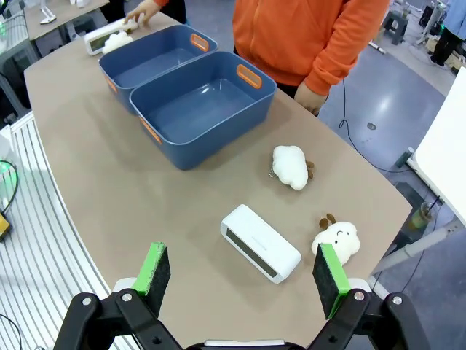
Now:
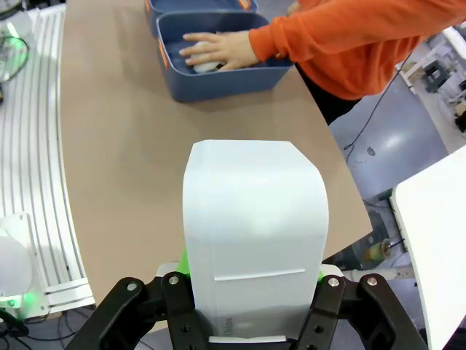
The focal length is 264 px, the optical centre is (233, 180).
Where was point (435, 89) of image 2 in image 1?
[400, 39]
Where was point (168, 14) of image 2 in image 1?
[137, 88]
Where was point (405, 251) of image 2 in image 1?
[441, 204]
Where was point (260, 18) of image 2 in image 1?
[225, 54]
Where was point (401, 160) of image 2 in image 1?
[401, 120]
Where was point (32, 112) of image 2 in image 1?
[45, 229]
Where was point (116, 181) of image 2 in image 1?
hidden
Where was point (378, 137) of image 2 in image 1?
[371, 108]
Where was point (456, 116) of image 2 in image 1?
[430, 53]
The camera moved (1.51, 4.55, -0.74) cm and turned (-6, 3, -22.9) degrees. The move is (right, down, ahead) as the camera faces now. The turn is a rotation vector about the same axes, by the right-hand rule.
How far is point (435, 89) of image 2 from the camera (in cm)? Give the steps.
In image 1: (400, 39)
Lens distortion: too large to triangulate
Depth by eye ≈ 273.0 cm
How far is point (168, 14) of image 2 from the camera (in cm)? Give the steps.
In image 1: (137, 88)
Lens distortion: too large to triangulate
Depth by eye ≈ 48.6 cm
